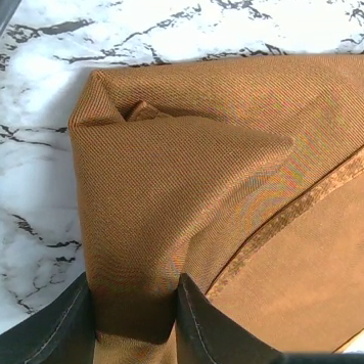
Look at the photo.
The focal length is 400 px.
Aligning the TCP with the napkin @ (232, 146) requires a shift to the right.
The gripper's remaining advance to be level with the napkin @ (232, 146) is 2 centimeters.
